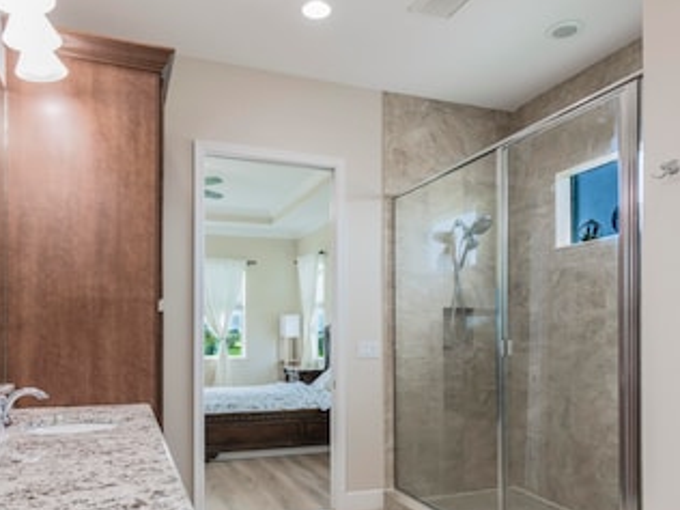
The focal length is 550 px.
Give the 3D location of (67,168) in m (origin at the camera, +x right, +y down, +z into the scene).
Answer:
(-1.17, -0.35, 2.39)

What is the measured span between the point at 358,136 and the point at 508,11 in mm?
1135

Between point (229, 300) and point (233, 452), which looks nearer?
point (233, 452)

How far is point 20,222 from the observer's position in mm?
2278

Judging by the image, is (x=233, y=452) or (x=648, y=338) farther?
(x=233, y=452)

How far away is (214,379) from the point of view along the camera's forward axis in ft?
25.9

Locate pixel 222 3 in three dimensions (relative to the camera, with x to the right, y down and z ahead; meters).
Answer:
(-0.58, -1.20, 2.89)

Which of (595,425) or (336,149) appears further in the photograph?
(336,149)

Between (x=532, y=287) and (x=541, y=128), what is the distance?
3.47 feet

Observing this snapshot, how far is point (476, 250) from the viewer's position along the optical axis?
3440 mm

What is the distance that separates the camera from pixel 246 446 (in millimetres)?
4910

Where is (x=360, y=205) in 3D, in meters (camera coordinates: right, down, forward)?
(0.12, -0.29, 3.70)

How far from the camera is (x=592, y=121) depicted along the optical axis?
2.63m

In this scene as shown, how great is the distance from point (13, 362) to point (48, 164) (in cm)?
84

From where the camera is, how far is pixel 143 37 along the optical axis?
3.18m

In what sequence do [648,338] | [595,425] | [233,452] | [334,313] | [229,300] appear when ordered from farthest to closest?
[229,300]
[233,452]
[334,313]
[595,425]
[648,338]

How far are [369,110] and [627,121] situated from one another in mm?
1968

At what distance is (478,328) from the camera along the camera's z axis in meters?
3.36

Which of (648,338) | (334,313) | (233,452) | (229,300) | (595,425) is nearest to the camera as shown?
(648,338)

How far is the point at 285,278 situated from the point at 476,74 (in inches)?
208

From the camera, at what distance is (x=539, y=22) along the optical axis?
3120 millimetres

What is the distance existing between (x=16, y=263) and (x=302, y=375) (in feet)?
17.6

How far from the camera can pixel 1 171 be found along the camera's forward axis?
2211 millimetres
